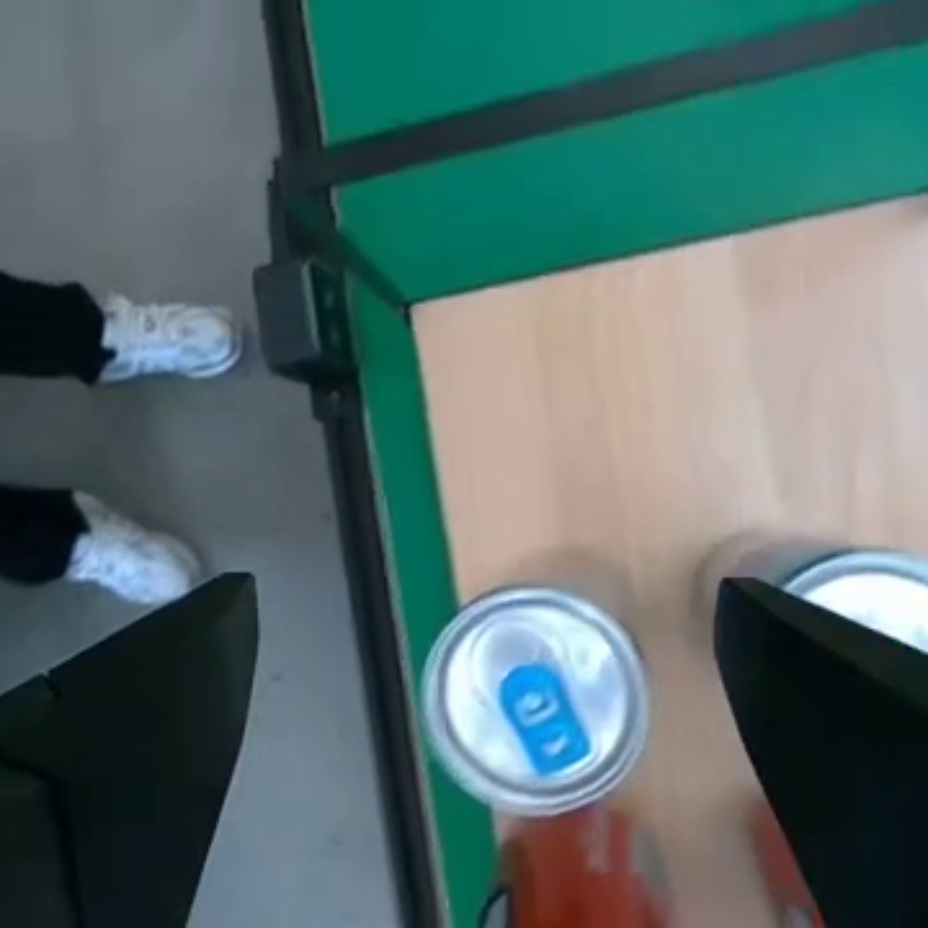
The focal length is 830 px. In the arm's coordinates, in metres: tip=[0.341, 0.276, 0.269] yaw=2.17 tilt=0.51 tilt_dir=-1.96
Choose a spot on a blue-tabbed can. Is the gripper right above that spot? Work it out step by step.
Blue-tabbed can: at (534, 702)
Where the gripper would land: (607, 551)
Gap right in the image ≈ -0.006 m
Gap up in the image ≈ -0.028 m
Image right, in the arm's axes = (cos(yaw), sin(yaw)) = (cos(2.17), sin(2.17)) = (-0.564, 0.826)
Image up, in the arm's axes = (-sin(yaw), cos(yaw)) = (-0.826, -0.564)
Move = gap right × image right + gap up × image up = -0.006 × (-0.564, 0.826) + (-0.028) × (-0.826, -0.564) = (0.027, 0.011) m
Target = tip + move = (0.341, 0.276) + (0.027, 0.011) = (0.368, 0.287) m
Distance to move = √(0.027² + 0.011²) = 0.029 m
Lined up (within 0.02 m)? 0.029 ≥ 0.02, so no
